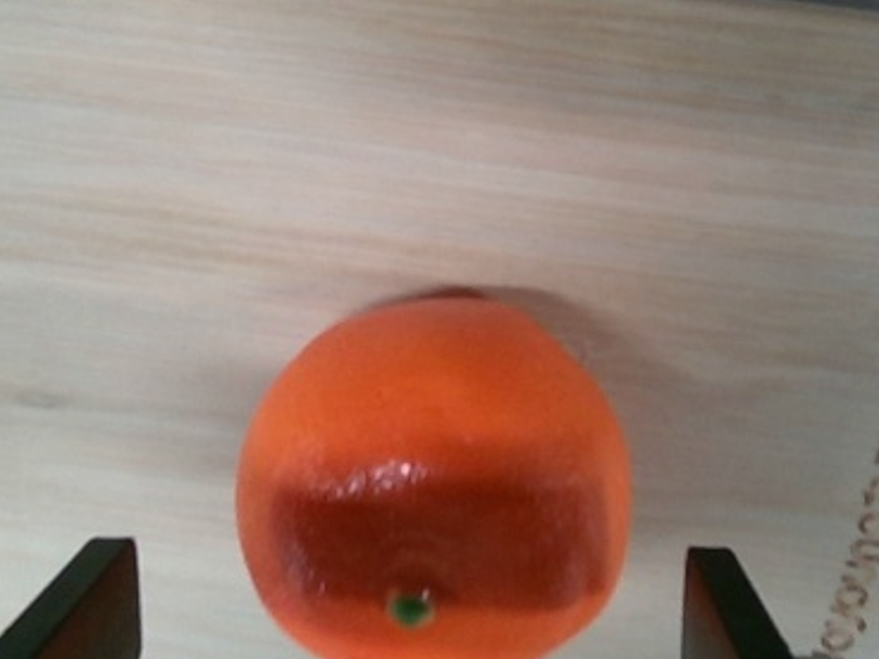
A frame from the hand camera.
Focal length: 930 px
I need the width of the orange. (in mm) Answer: Approximately 73 millimetres.
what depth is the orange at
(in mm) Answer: Approximately 157 millimetres.
